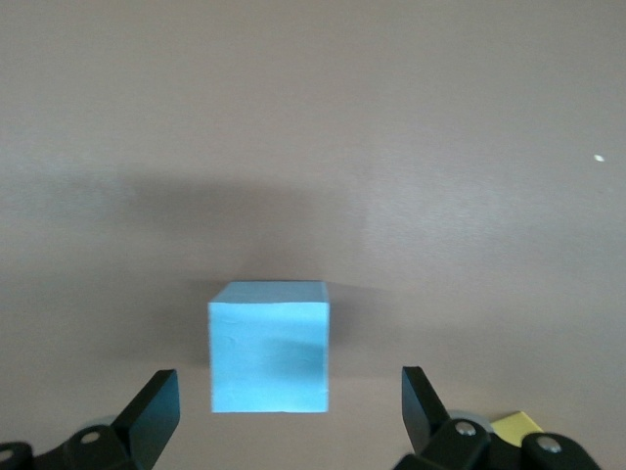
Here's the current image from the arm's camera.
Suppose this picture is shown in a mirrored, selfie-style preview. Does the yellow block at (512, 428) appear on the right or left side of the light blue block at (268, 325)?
left
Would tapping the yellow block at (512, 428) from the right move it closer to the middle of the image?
yes
